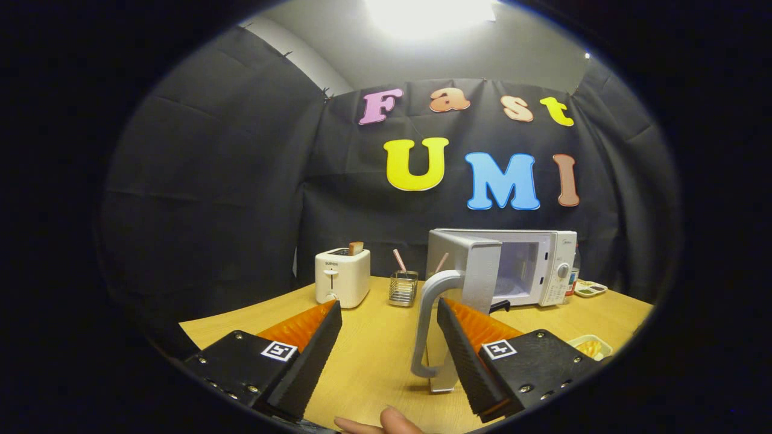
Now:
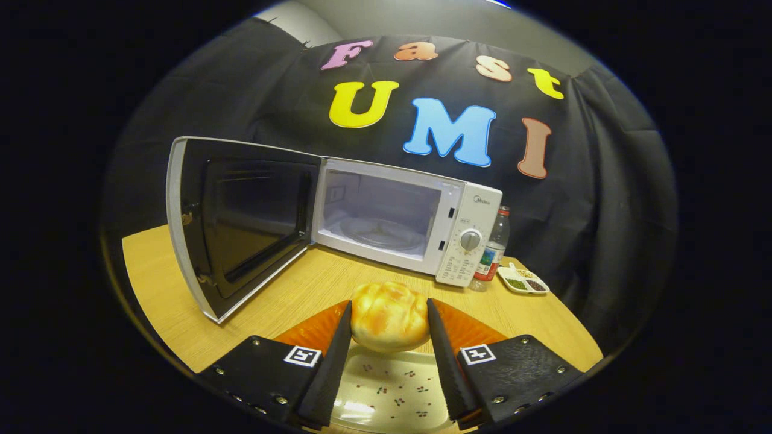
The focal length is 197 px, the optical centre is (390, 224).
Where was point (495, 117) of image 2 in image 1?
[534, 161]
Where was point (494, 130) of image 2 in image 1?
[536, 174]
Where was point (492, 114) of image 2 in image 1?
[531, 159]
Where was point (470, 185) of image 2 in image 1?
[559, 233]
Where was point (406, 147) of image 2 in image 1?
[470, 204]
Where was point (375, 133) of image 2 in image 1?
[436, 193]
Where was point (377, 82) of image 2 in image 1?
[427, 140]
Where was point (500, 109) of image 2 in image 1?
[535, 152]
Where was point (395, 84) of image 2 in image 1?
[445, 141]
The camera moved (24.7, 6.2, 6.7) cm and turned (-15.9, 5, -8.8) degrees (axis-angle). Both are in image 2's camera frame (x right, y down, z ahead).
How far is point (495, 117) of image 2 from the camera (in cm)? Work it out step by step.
Match in image 1: (534, 161)
Lens distortion: too large to triangulate
Depth by eye ≈ 58.4 cm
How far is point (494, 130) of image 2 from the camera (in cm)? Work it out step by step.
Match in image 1: (536, 174)
Lens distortion: too large to triangulate
Depth by eye ≈ 59.8 cm
